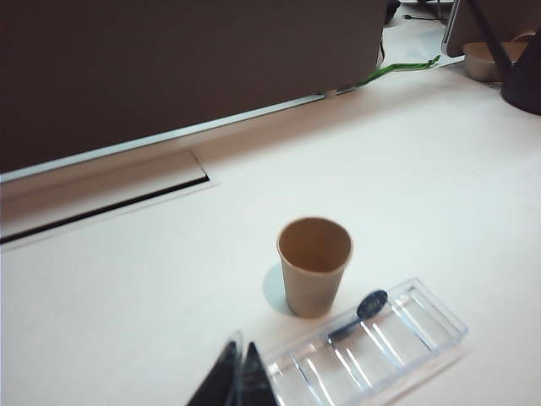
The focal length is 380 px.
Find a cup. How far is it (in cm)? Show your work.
Position in the image: (314, 245)
Edges: (310, 217), (326, 312)
Span in pixels = √((326 − 310)² + (312 − 217)²) = 96 px
True span ≈ 10.1 cm
Depth = focal length × true span ÷ span in pixels = 380 × 10.1 ÷ 96 = 40.0 cm
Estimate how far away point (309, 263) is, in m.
0.423
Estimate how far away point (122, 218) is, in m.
0.522
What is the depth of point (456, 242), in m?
0.491
